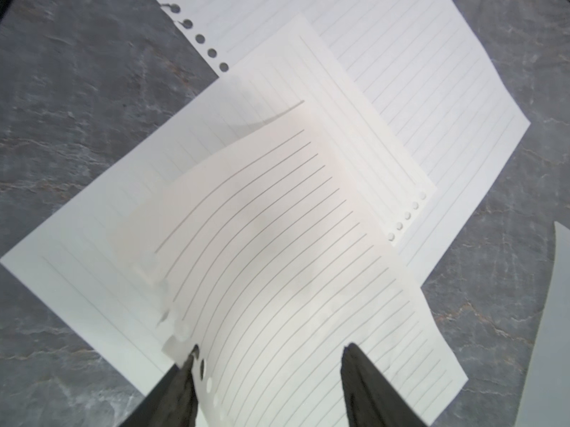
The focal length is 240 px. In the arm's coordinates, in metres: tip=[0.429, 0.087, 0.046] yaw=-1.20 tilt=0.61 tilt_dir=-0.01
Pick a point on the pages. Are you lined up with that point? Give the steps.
Pages: pixel (286, 277)
Where the gripper would land if it went straight down: (256, 318)
Gap right in the image ≈ 0.018 m
Gap up in the image ≈ 0.021 m
Image right, in the arm's axes = (cos(yaw), sin(yaw)) = (cos(-1.20), sin(-1.20)) = (0.362, -0.932)
Image up, in the arm's axes = (-sin(yaw), cos(yaw)) = (0.932, 0.362)
Move = gap right * image right + gap up * image up = 0.018 * (0.362, -0.932) + 0.021 * (0.932, 0.362) = (0.026, -0.009) m
Goal = tip + move = (0.429, 0.087) + (0.026, -0.009) = (0.455, 0.078) m
Distance to move = sqrt(0.026^2 + (-0.009)^2) = 0.028 m
Lined up (within 0.02 m)? 0.028 >= 0.02, so no
